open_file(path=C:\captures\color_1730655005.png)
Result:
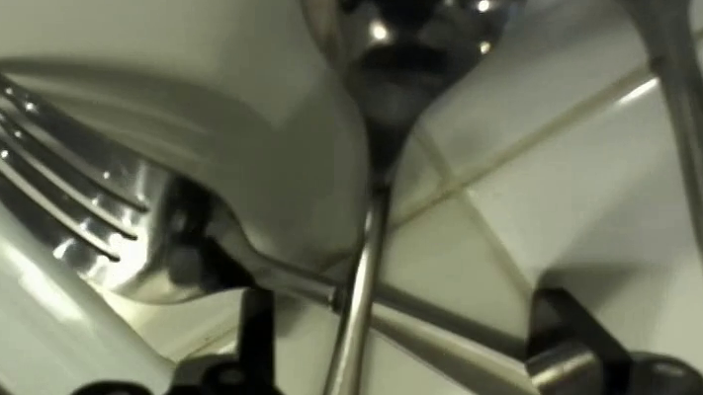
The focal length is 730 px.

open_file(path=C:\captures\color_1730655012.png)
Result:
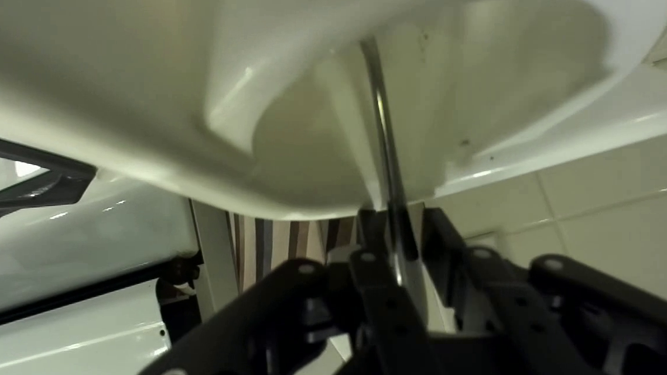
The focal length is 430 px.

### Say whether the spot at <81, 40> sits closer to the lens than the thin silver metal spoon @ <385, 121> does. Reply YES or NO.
YES.

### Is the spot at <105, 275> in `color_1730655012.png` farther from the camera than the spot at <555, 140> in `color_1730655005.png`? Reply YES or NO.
YES.

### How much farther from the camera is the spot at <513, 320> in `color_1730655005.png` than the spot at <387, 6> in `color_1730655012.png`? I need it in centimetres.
10.2

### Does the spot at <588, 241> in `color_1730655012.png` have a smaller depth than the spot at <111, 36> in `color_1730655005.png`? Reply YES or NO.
NO.

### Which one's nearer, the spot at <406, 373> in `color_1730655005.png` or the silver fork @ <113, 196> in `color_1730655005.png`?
silver fork @ <113, 196> in `color_1730655005.png`

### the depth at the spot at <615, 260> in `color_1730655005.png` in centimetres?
17.1

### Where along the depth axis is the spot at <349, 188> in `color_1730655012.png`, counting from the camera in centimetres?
16.9

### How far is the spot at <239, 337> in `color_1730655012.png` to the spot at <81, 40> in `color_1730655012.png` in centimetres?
6.4

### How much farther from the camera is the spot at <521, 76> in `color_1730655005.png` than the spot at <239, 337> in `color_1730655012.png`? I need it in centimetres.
5.8

